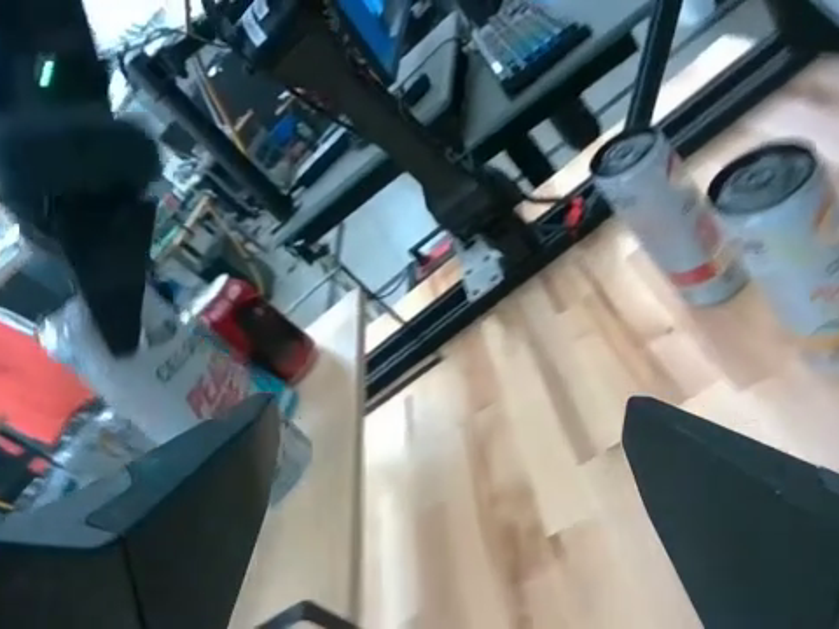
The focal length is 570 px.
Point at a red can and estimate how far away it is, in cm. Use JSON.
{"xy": [250, 325], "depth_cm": 55.6}
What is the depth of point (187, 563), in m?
0.07
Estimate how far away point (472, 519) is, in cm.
50.6
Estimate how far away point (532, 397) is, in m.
0.55
